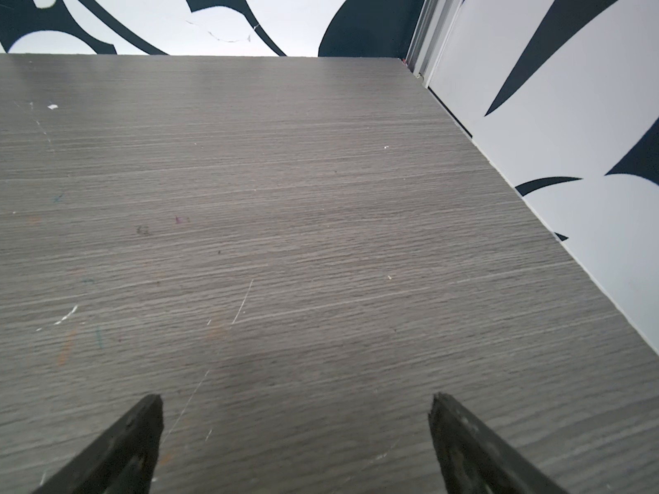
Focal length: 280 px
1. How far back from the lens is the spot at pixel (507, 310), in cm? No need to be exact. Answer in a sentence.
Seen from the camera, the spot at pixel (507, 310) lies at a depth of 19 centimetres.
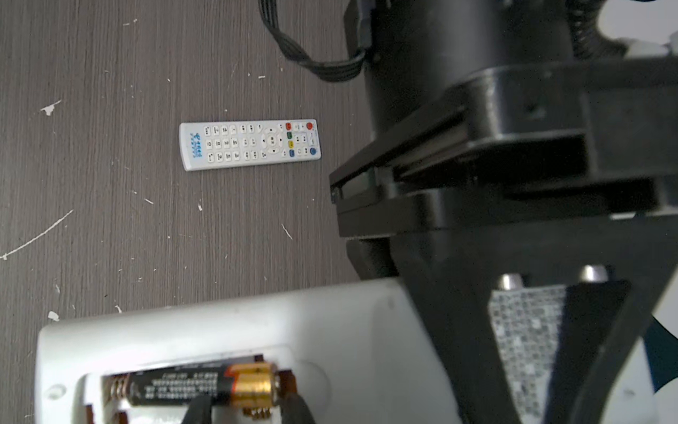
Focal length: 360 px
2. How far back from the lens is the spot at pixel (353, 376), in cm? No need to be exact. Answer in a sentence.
Seen from the camera, the spot at pixel (353, 376) lies at a depth of 11 centimetres.
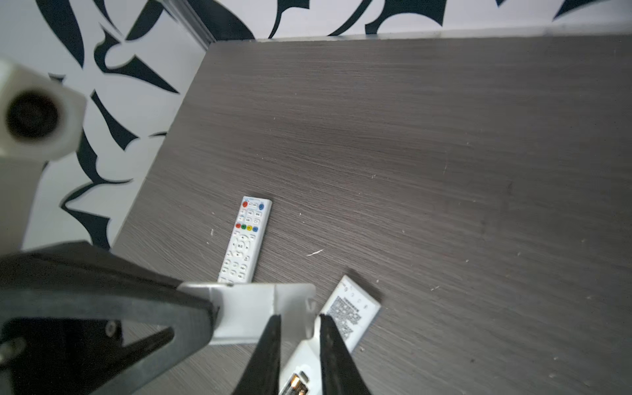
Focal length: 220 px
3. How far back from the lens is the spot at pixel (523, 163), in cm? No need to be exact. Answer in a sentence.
Seen from the camera, the spot at pixel (523, 163) lies at a depth of 24 centimetres.
